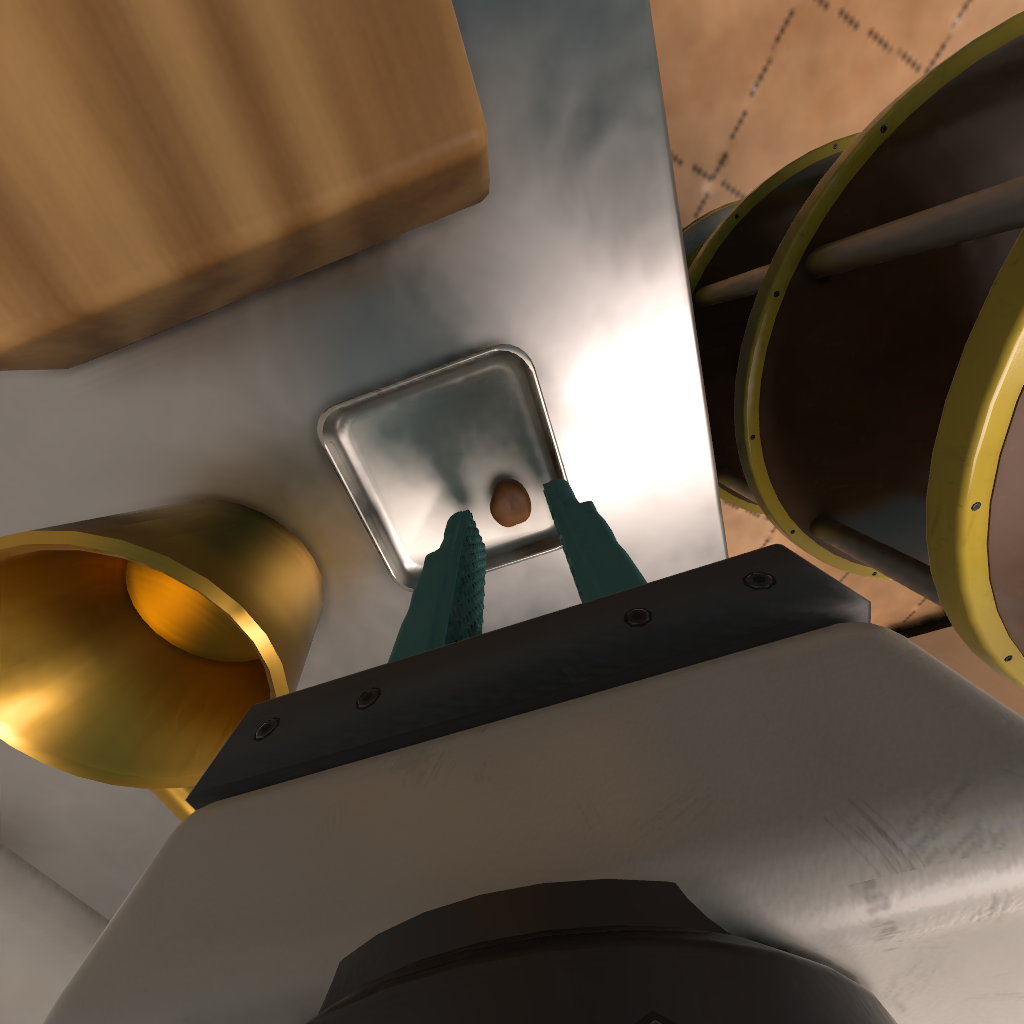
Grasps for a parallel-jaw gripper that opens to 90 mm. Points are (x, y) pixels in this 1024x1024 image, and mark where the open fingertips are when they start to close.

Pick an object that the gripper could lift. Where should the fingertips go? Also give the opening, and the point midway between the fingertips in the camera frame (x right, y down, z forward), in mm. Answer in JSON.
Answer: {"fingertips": [[470, 499], [547, 492]], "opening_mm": 43, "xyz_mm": [-2, -9, 216]}

